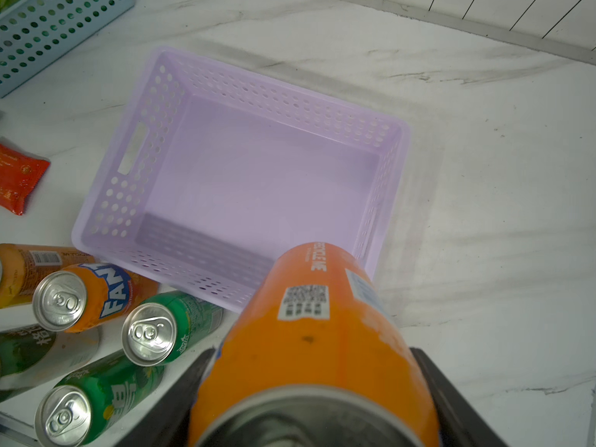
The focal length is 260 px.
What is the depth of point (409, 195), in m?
0.38
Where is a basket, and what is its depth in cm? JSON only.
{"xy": [246, 166], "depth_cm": 39.2}
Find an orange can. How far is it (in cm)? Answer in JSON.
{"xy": [323, 342], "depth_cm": 6.0}
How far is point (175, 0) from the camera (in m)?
0.44
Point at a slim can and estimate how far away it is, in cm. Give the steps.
Location: (85, 295)
Edges: (82, 263), (105, 321)
Size in pixels = sqrt((105 - 82)^2 + (321 - 263)^2) = 62 px
Real size ≈ 6.3 cm
Depth = focal length * real size / size in pixels = 260 * 6.3 / 62 = 26.4 cm
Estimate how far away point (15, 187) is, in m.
0.38
